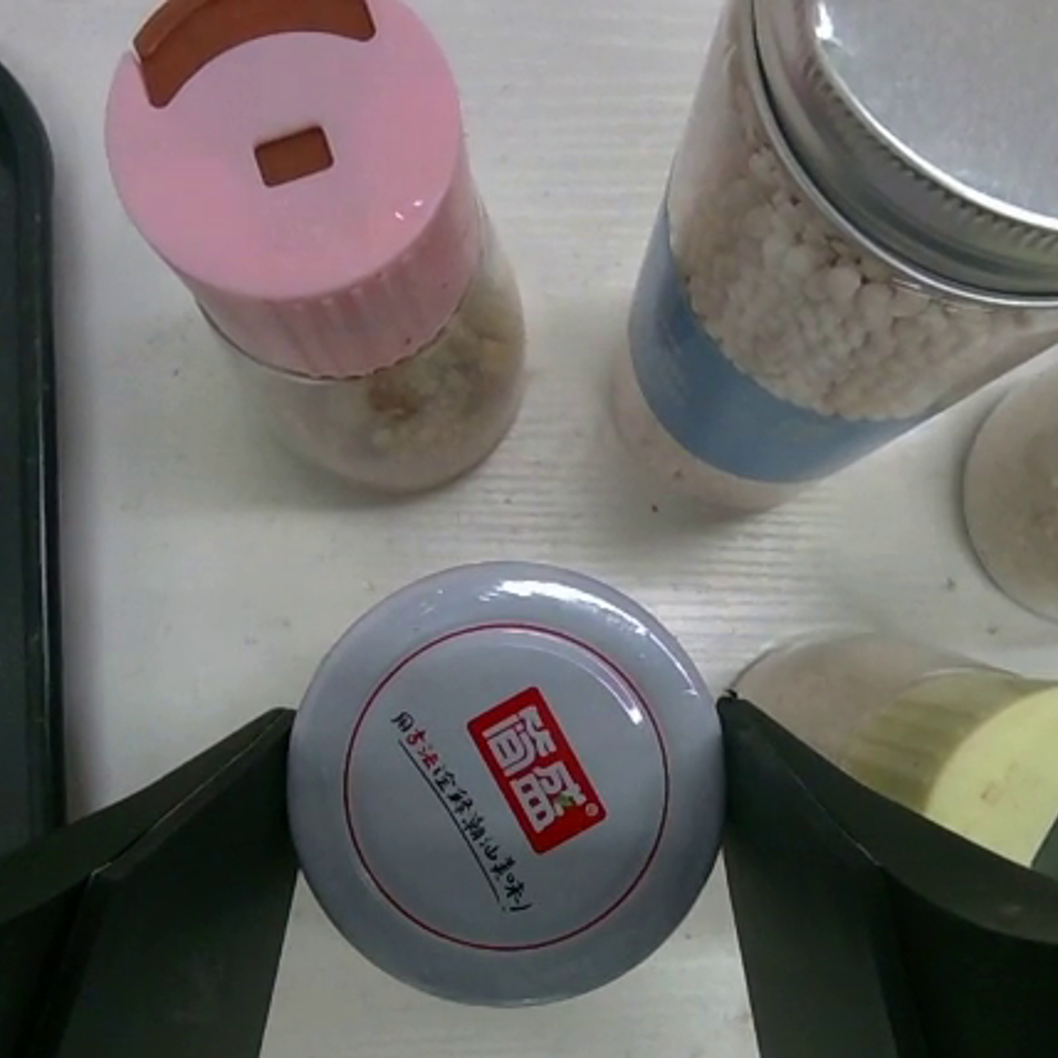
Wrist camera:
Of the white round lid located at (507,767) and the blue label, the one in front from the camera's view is the white round lid.
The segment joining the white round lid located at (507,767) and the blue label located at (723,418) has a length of 7.3 cm.
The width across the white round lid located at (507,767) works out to 5.6 cm.
